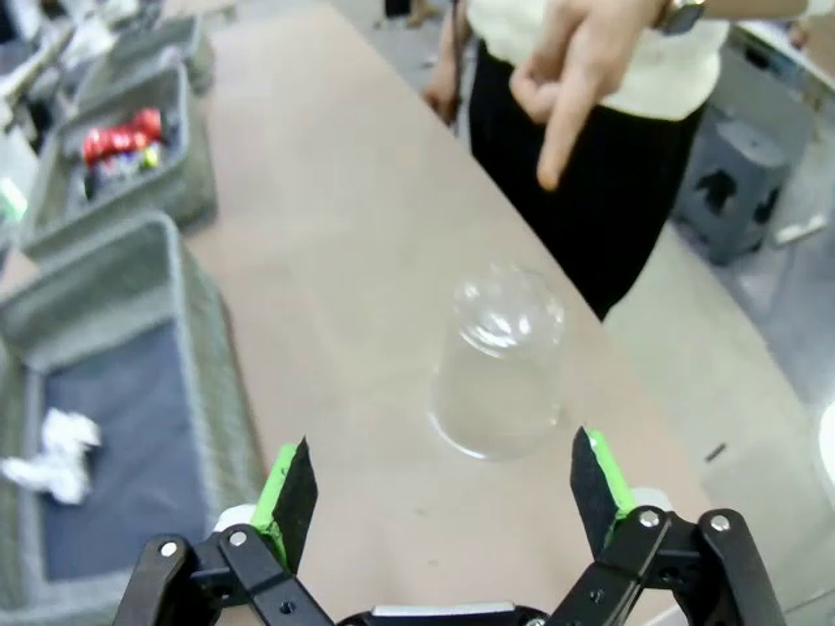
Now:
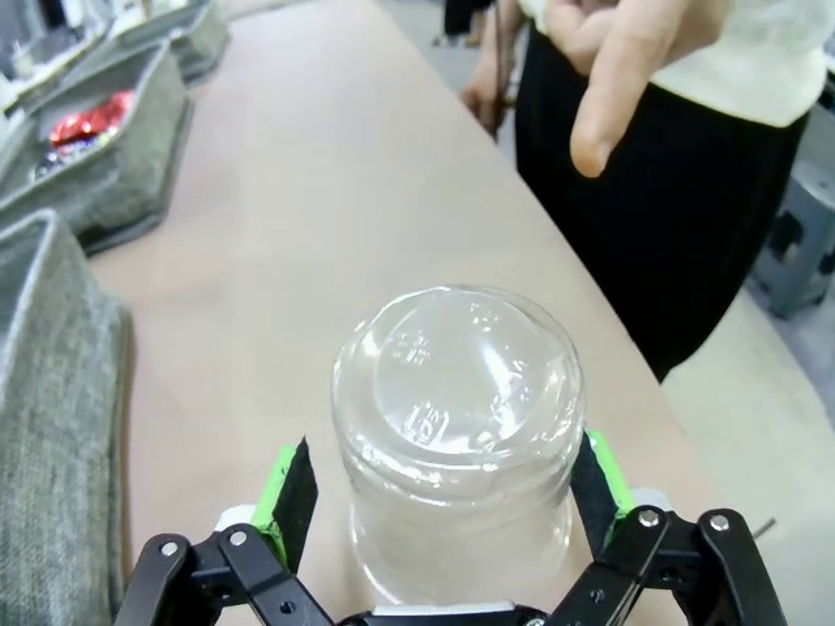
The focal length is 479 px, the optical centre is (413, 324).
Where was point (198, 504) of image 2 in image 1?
[307, 397]
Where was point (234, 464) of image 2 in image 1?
[326, 369]
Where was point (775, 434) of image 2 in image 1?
[720, 369]
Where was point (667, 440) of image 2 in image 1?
[588, 330]
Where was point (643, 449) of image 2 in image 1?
[574, 335]
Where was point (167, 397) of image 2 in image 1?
[265, 337]
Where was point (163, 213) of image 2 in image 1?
[215, 210]
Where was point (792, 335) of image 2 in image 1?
[731, 281]
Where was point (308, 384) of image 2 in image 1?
[365, 316]
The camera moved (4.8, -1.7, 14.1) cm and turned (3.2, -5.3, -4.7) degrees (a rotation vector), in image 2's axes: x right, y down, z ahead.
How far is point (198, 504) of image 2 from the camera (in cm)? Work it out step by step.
Match in image 1: (307, 397)
Lens distortion: too large to triangulate
Estimated depth ~ 19.2 cm
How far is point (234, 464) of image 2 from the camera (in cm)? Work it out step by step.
Match in image 1: (326, 369)
Lens distortion: too large to triangulate
Estimated depth ~ 20.4 cm
